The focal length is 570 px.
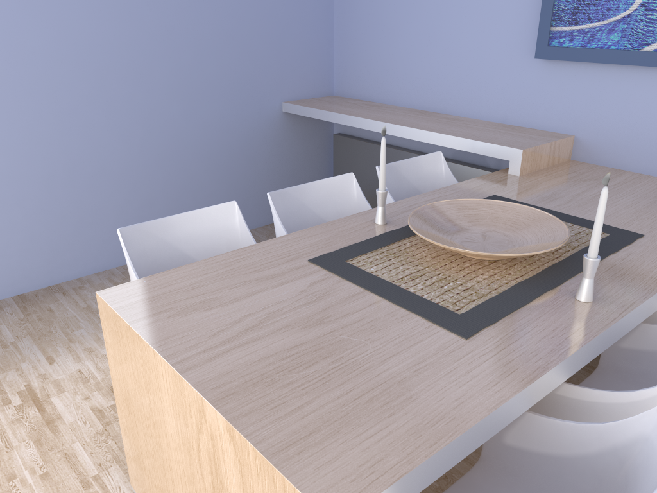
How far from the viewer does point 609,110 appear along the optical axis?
2663mm

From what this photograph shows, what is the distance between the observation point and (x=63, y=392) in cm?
230

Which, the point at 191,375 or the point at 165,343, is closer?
the point at 191,375

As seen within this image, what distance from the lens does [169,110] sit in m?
3.33

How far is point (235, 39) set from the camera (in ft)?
11.4

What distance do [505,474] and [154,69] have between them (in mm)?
2786

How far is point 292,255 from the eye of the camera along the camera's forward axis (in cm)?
178

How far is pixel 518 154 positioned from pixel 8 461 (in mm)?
2352

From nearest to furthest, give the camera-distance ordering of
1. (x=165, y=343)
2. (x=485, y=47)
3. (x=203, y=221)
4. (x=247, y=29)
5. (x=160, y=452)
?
(x=165, y=343) → (x=160, y=452) → (x=203, y=221) → (x=485, y=47) → (x=247, y=29)

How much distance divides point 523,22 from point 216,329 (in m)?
2.36

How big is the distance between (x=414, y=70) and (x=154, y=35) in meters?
1.53

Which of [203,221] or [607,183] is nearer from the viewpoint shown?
[607,183]

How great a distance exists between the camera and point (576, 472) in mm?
1223

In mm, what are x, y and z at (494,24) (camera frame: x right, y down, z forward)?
(874, -1169, 3000)

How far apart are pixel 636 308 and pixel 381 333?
68cm

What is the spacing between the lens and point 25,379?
238 cm

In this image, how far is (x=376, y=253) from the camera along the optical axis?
1.79m

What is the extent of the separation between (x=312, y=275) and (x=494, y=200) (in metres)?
0.77

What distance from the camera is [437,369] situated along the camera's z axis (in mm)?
1222

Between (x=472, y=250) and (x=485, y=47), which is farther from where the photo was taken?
(x=485, y=47)

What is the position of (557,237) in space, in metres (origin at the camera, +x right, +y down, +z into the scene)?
(0.70, -0.03, 1.74)

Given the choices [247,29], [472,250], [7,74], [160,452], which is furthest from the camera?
[247,29]

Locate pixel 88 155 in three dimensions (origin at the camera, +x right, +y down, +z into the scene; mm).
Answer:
(-1312, -499, 3106)
